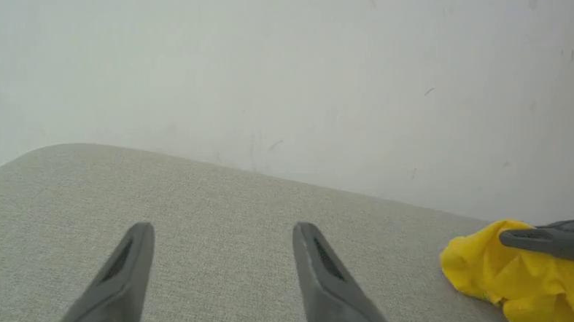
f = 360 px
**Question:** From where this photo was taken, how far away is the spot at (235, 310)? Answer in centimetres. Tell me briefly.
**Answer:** The spot at (235, 310) is at a depth of 23.7 centimetres.

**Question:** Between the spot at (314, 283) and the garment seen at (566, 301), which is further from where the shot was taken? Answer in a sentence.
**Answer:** Of the two, the garment seen at (566, 301) and the spot at (314, 283), the farther is the garment seen at (566, 301).

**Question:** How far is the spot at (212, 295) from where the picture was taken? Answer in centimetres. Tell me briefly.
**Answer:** The spot at (212, 295) is at a depth of 24.5 centimetres.

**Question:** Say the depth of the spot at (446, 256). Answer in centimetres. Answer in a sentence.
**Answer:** Along the camera's viewing axis, the spot at (446, 256) is 30.3 centimetres out.

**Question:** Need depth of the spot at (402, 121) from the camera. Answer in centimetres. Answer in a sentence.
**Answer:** Seen from the camera, the spot at (402, 121) lies at a depth of 57.1 centimetres.

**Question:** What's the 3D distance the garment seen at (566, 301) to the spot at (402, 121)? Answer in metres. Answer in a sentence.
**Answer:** The straight-line distance between the garment seen at (566, 301) and the spot at (402, 121) is 0.356 metres.

